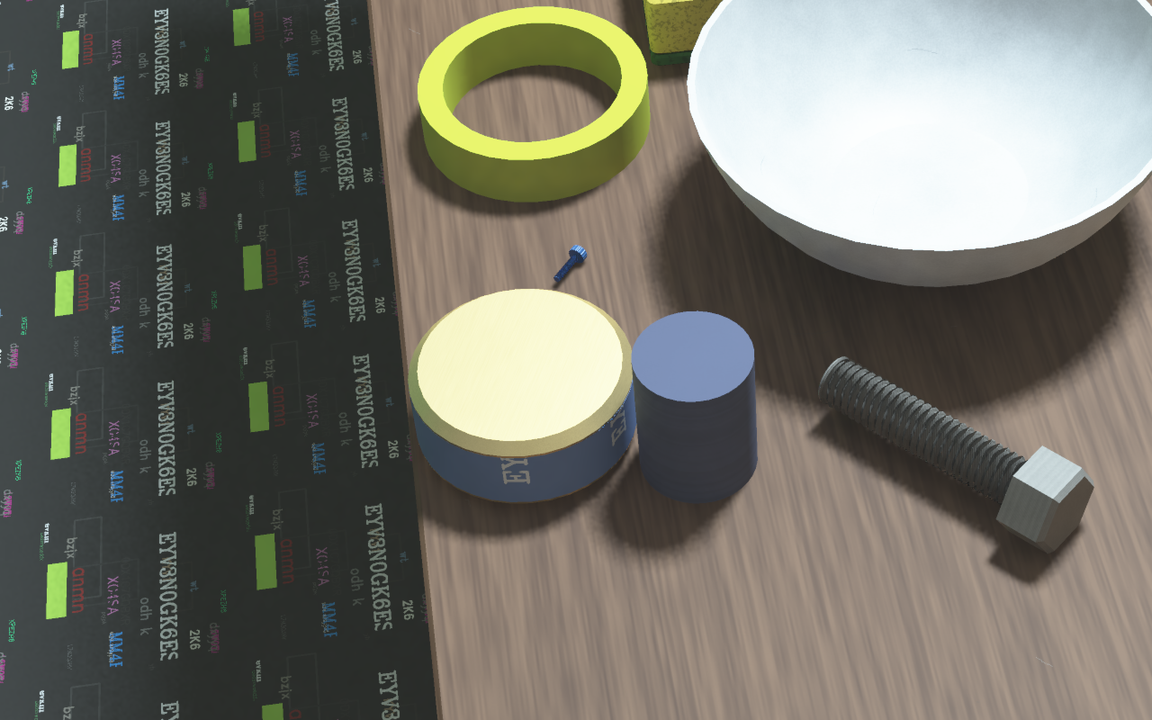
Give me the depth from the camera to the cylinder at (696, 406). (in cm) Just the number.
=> 91.0
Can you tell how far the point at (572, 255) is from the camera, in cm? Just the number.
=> 103.6
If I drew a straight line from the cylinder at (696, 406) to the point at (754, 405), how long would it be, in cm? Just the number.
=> 3.4
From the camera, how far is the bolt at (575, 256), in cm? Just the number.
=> 103.5
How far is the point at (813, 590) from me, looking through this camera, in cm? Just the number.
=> 91.9
